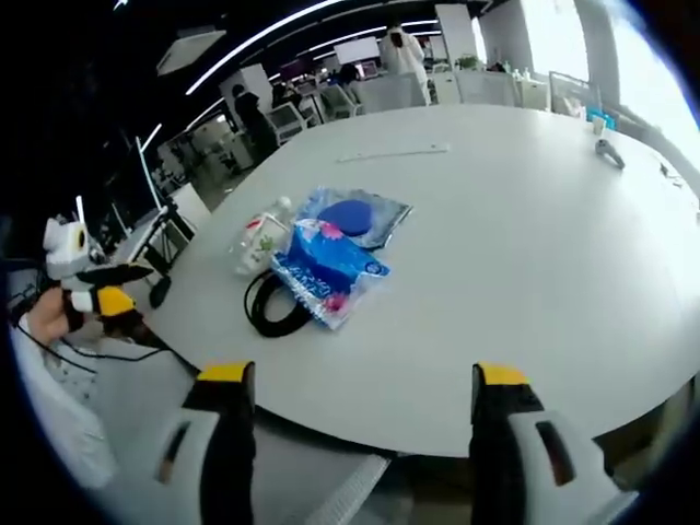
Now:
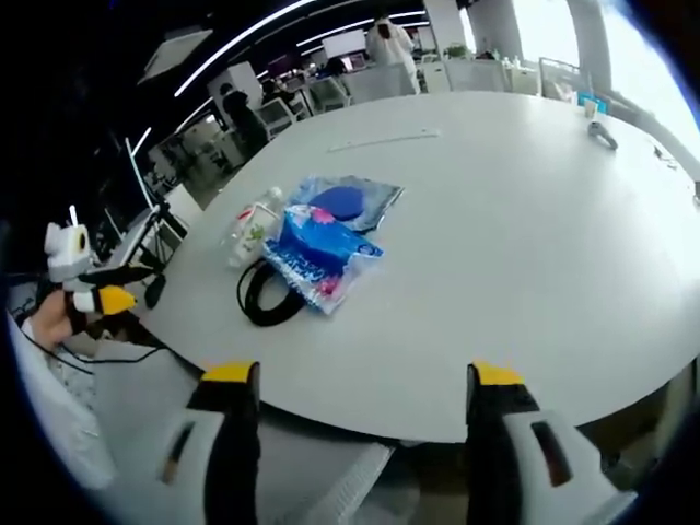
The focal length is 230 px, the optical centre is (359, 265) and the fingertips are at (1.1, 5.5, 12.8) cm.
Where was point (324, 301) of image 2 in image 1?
[330, 317]
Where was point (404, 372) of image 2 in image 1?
[405, 387]
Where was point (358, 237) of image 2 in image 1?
[365, 254]
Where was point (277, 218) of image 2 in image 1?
[286, 230]
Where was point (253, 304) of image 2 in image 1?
[259, 314]
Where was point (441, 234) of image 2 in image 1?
[447, 254]
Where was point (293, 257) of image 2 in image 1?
[301, 271]
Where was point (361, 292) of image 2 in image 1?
[367, 309]
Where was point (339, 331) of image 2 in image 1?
[345, 346]
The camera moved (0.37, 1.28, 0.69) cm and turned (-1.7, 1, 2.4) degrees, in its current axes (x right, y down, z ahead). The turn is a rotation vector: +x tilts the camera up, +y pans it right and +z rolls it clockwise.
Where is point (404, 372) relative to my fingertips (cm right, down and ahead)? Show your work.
In image 1: (405, 387)
Lens distortion: too large to triangulate
Depth by eye ≈ 19.1 cm
Right of the camera ≈ 4.1 cm
Down from the camera ≈ 9.7 cm
From the fingertips = (right, down, depth) - fingertips = (4.1, 9.7, 19.1) - (1.1, 5.5, 12.8) = (3.0, 4.2, 6.3) cm
Would closing now pinch that exact spot? no
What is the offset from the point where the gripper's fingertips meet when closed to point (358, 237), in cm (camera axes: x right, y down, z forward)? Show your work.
In image 1: (365, 254)
Lens distortion: small
Corrected for the turn = (365, 254) rotated by (1.7, -1, -2.4) degrees = (360, 247)
Shift in y = 247 - 237 = 10 px
Pixels from centre = 247 - 265 = -18 px
Depth = (focal length · move down - pixels from centre · move ahead) / shift = (230 · 1.28 - (-18) · 0.69) / 10 = (294.4 - (-12.42)) / 10 = 306.82 / 10 = 30.7 cm
Right of the camera = (x - centre x) · depth / focal length = (358 - 359) · 30.7 / 230 = -0.1 cm
Down from the camera = (y - centre y) · depth / focal length = (237 - 265) · 30.7 / 230 = -3.7 cm
From the fingertips = (right, down, depth) - fingertips = (-0.1, -3.7, 30.7) - (1.1, 5.5, 12.8) = (-1.2, -9.2, 17.9) cm
Would closing now pinch that exact spot? no
